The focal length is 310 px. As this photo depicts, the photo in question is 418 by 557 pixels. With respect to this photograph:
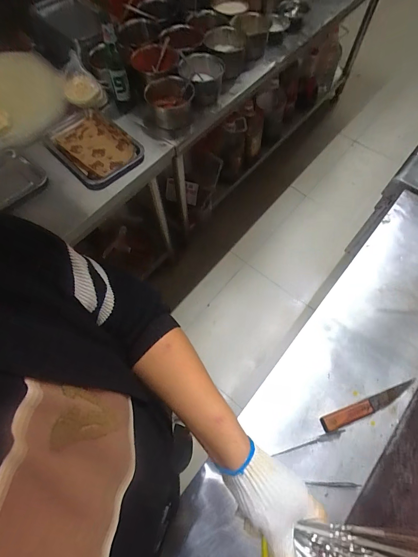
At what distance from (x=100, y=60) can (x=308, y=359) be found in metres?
1.207

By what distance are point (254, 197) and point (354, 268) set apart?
0.878 m

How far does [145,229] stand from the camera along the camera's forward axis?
1.567m

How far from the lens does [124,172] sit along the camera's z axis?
3.124 ft

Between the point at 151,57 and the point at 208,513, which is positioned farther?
the point at 151,57

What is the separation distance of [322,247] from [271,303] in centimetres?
43.8

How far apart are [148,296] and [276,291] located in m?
0.654

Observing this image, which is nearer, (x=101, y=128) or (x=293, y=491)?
(x=293, y=491)

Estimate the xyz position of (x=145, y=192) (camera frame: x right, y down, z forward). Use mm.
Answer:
(-317, -428, 1540)

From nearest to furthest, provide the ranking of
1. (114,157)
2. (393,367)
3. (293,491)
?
1. (293,491)
2. (393,367)
3. (114,157)

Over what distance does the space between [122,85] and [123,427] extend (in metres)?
1.184

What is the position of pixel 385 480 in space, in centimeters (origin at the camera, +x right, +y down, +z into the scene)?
(31.5, 35.9, 55.0)

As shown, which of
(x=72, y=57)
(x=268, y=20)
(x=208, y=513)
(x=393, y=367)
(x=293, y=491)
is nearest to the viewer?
(x=293, y=491)

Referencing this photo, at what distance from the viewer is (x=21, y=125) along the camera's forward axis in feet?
3.444

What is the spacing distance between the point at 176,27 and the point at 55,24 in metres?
0.504

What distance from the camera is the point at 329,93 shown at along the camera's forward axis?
78.15 inches

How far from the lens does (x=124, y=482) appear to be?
292 mm

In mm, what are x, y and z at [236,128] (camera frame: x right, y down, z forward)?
(136, -753, 1553)

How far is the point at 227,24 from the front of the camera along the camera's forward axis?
4.002 ft

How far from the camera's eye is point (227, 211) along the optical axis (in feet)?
5.250

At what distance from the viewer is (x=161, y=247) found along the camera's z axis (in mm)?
1553

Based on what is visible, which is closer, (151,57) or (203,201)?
(151,57)

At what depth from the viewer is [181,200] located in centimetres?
154.1
